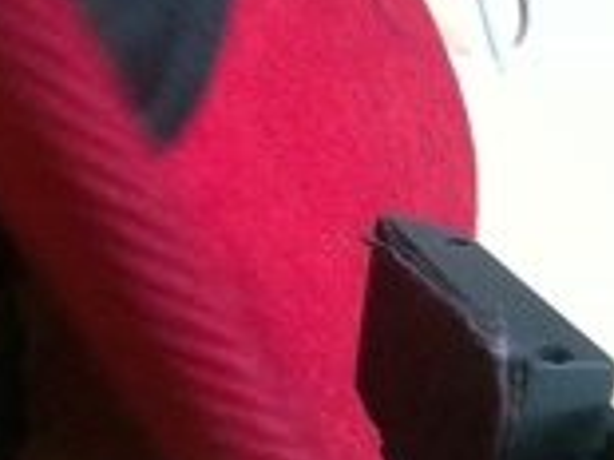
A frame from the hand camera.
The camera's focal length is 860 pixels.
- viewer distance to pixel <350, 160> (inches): 7.3
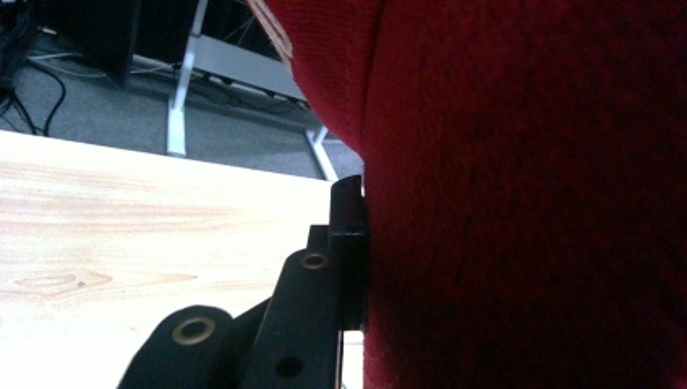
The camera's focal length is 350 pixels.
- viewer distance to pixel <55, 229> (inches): 12.4
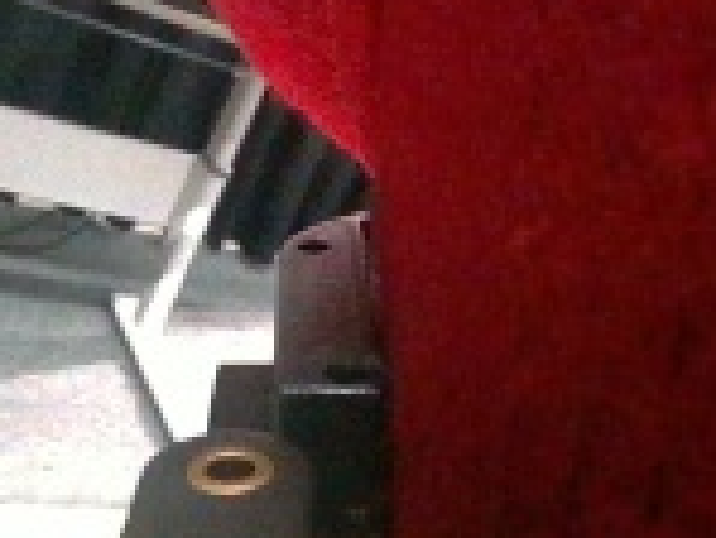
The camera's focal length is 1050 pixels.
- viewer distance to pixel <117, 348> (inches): 72.3
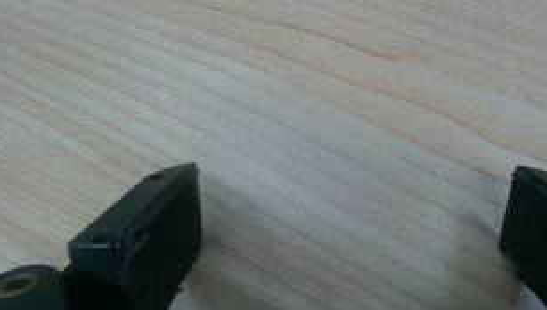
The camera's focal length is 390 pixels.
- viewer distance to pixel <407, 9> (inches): 6.0
